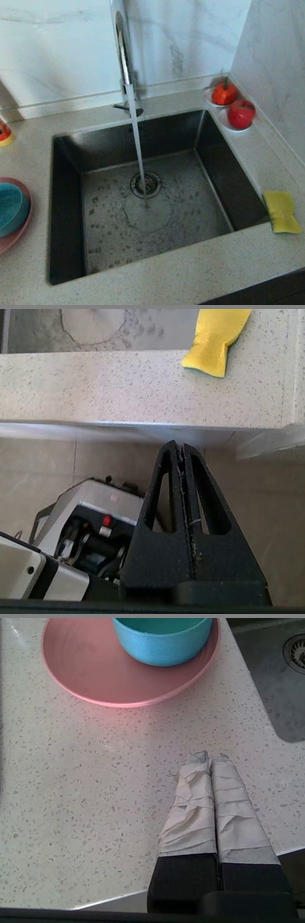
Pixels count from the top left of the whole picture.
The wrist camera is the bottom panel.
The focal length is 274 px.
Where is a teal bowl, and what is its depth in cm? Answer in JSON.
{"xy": [162, 639], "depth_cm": 26.6}
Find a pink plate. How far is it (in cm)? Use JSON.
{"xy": [99, 673], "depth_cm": 31.4}
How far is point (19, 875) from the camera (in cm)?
25.0
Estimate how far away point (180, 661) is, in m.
0.30
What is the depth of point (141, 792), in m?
0.27
